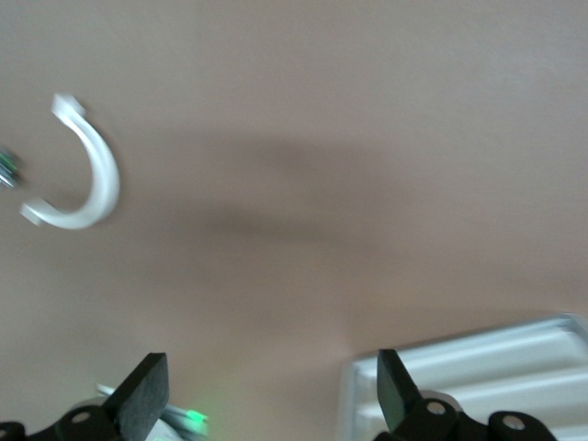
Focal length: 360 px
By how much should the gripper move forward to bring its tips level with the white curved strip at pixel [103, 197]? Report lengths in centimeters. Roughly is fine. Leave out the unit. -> 33
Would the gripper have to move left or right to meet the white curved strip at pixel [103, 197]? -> left
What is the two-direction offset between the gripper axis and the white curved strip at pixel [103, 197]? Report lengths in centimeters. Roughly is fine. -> left 26; up 7
